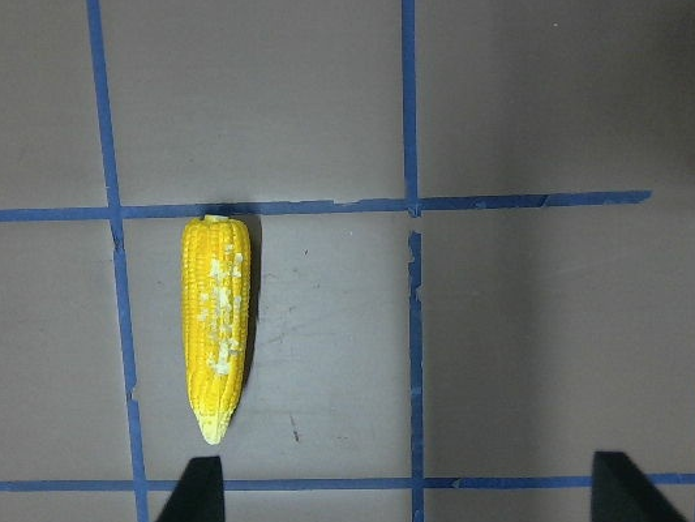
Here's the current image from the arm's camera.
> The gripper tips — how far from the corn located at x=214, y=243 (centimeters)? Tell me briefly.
31.8cm from the fingertips.
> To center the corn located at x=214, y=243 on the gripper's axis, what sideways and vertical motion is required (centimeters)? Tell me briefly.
Shift 11.9cm left and 3.1cm up.
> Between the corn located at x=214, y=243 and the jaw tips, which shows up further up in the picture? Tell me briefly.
In the picture, the corn located at x=214, y=243 appears further up.
